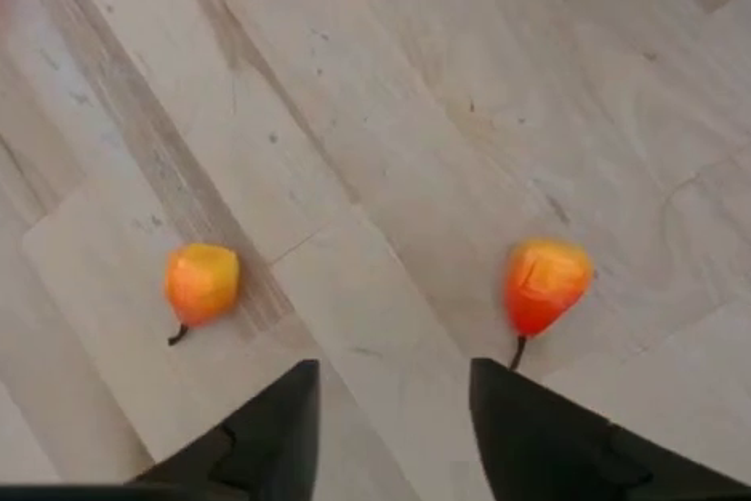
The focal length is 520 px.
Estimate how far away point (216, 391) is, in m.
0.227
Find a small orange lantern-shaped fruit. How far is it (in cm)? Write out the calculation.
Location: (204, 271)
Edges: (201, 244), (201, 324)
Apparent size = 324 - 244 = 80 px
Real size ~ 3.1 cm
Depth = focal length * real size / apparent size = 520 * 3.1 / 80 = 20.1 cm
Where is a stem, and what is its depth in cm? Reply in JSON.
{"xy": [521, 341], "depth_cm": 20.2}
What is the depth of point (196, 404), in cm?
22.9
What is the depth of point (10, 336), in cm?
24.3
